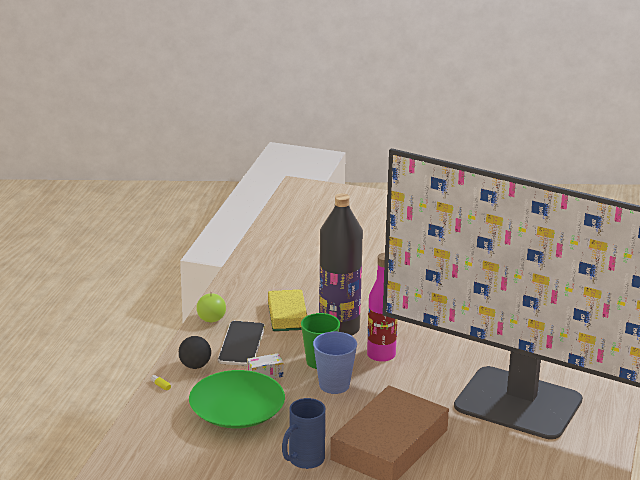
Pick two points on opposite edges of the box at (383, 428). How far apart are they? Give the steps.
Actual span ≈ 14.4 cm
Edges: (363, 408), (415, 460)
Span in the image = √((415 − 363)² + (460 − 408)²) = 74 px
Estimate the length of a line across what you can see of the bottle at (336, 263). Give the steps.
Actual span ≈ 8.4 cm
Edges: (320, 263), (361, 264)
Span in the image = √((361 − 320)² + (264 − 263)²) = 41 px
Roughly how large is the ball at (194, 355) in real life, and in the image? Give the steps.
Actual span ≈ 6.4 cm
Edges: (194, 336), (194, 368)
Span in the image = 368 − 336 = 32 px
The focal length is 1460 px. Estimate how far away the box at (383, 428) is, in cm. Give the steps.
Depth = focal length × actual span / span in the image = 1460 × 14.4 / 74 = 284.1 cm
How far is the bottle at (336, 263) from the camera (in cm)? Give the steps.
Depth = focal length × actual span / span in the image = 1460 × 8.4 / 41 = 299.1 cm
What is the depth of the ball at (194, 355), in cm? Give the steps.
Depth = focal length × actual span / span in the image = 1460 × 6.4 / 32 = 292.0 cm
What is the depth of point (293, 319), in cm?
306.8
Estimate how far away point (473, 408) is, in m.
2.829
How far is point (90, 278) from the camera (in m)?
4.828
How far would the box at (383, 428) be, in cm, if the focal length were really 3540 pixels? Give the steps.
Depth = focal length × actual span / span in the image = 3540 × 14.4 / 74 = 688.9 cm
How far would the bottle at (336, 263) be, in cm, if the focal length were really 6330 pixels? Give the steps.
Depth = focal length × actual span / span in the image = 6330 × 8.4 / 41 = 1296.9 cm
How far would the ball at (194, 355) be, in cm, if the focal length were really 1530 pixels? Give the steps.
Depth = focal length × actual span / span in the image = 1530 × 6.4 / 32 = 306.0 cm
